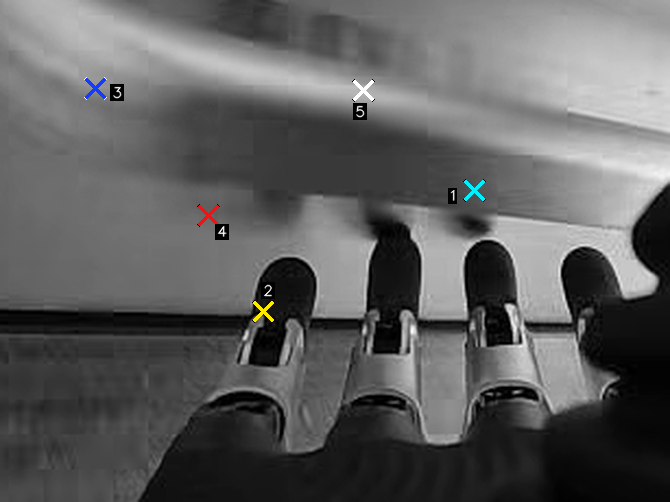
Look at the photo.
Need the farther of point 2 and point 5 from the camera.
Point 2.
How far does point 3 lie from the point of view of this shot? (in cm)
Approx. 7.6 cm.
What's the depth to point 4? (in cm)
Approx. 19.7 cm.
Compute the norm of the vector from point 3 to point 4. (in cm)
Approx. 12.1 cm.
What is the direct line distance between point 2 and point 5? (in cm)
Approx. 10.8 cm.
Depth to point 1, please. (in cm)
Approx. 9.2 cm.
